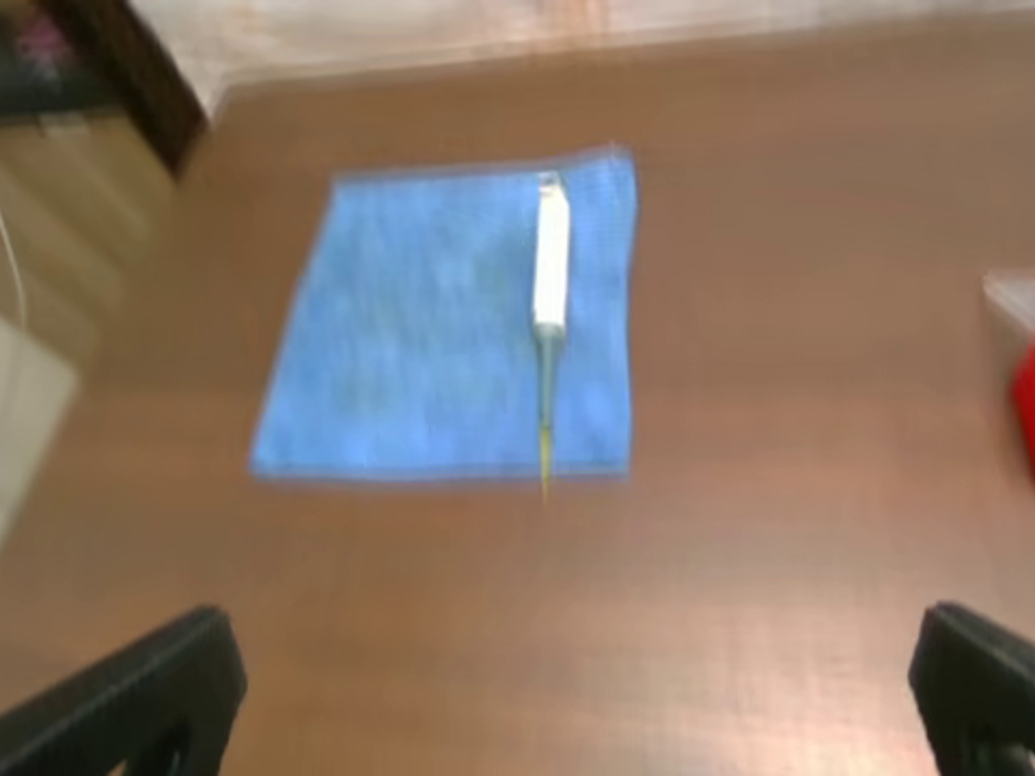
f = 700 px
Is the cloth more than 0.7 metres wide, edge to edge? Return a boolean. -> False
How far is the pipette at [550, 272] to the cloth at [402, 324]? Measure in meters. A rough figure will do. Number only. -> 0.14
